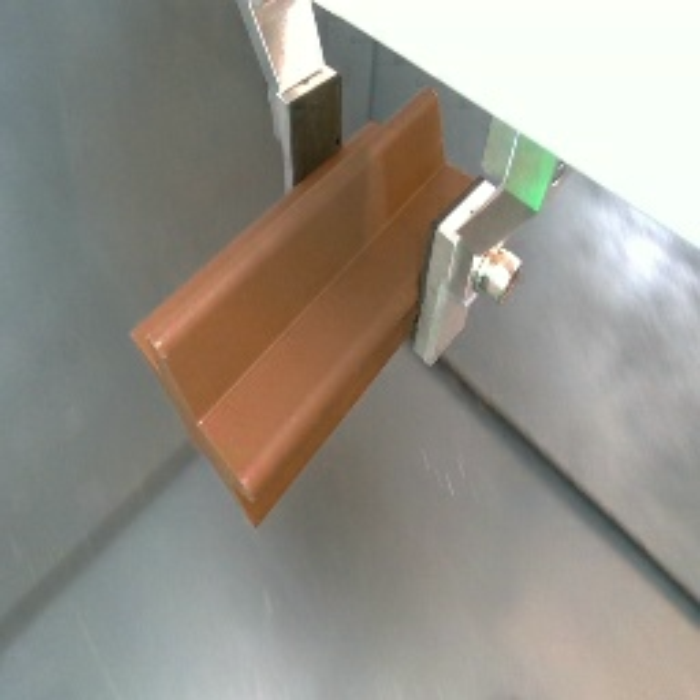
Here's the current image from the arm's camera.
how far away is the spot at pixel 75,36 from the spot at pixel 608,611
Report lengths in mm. 386 millimeters
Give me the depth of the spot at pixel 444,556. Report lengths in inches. 10.2 inches
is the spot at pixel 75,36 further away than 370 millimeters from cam No
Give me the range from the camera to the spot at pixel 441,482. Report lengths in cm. 28.1 centimeters
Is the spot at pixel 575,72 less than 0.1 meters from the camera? Yes
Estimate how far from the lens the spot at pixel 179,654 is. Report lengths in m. 0.227 meters
